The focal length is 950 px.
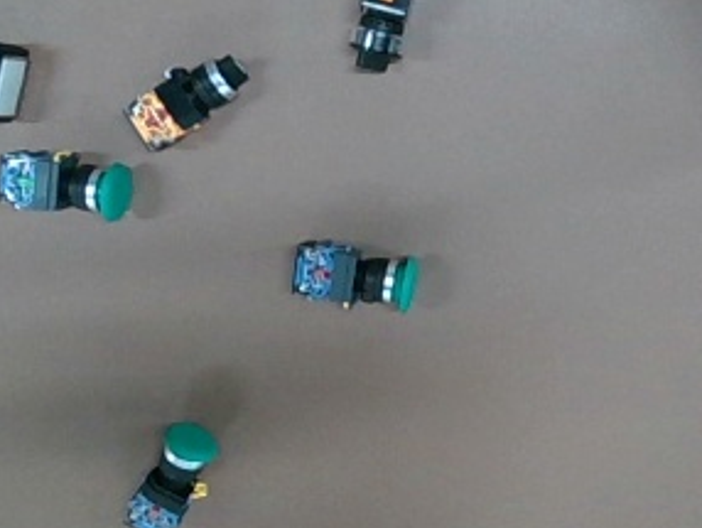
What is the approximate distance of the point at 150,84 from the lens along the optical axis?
64.0 centimetres

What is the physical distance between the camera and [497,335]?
647 millimetres

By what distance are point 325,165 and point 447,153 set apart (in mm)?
82

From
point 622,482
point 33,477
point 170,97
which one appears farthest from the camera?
point 33,477

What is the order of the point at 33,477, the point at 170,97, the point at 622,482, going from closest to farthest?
the point at 170,97 < the point at 622,482 < the point at 33,477

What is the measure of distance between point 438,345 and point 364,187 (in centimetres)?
11.9

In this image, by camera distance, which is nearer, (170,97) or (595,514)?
(170,97)

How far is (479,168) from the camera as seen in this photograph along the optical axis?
62.4 centimetres

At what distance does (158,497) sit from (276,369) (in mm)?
117

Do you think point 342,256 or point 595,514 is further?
point 595,514

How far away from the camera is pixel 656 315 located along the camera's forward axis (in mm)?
630

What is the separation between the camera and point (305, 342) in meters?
0.67

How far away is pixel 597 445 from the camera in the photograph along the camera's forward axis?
0.66 m

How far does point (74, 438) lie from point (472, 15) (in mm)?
405

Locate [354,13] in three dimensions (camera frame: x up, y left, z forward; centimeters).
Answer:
(16.2, -0.3, 61.3)

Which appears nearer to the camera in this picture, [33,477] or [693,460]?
[693,460]

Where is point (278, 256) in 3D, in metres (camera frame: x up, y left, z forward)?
(0.005, 0.048, 0.654)

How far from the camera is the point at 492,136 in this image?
61.9 cm

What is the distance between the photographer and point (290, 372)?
0.67m

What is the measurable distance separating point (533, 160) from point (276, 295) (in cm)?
19.8

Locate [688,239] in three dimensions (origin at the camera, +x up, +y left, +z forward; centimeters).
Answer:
(1.6, -22.6, 61.6)

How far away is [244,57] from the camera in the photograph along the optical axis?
24.73 inches

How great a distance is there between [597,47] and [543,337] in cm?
19.7
